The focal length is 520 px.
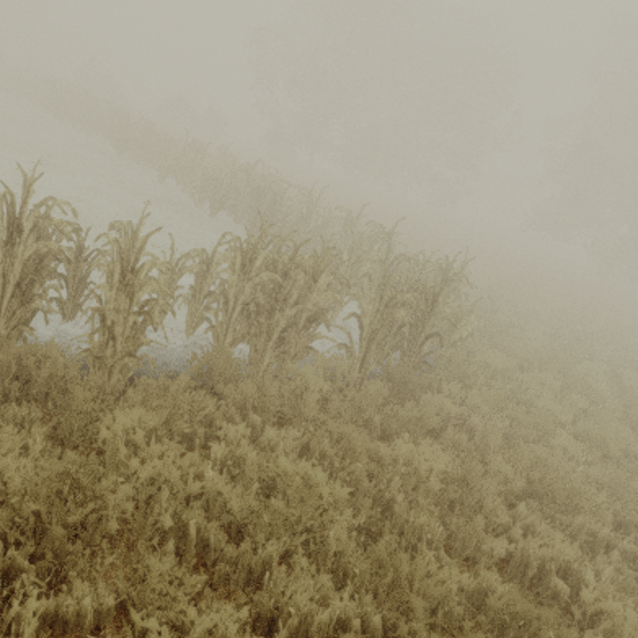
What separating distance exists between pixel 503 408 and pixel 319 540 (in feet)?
15.9

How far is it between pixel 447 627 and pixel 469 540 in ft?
3.15

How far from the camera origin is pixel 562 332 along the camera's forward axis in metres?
15.2

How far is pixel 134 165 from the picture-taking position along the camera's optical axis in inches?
804

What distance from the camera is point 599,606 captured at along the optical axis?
15.5 feet

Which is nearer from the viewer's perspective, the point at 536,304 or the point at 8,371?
the point at 8,371

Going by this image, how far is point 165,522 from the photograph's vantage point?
3787mm

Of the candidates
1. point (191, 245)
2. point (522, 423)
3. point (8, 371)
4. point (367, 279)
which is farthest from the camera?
point (191, 245)

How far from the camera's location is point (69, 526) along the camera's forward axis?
3714 millimetres

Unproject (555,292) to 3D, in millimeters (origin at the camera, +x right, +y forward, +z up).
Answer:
(9880, 22999, 1283)

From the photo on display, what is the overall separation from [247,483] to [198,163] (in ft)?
48.8

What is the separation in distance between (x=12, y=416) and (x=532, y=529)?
514 centimetres

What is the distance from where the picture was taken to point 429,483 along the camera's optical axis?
5.40 m

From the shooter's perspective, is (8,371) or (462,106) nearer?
(8,371)

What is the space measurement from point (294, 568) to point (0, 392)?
3.02m

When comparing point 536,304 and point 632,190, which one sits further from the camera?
point 632,190

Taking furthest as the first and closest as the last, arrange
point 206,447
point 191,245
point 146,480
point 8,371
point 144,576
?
1. point 191,245
2. point 206,447
3. point 8,371
4. point 146,480
5. point 144,576

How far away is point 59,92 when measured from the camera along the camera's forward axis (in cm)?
2504
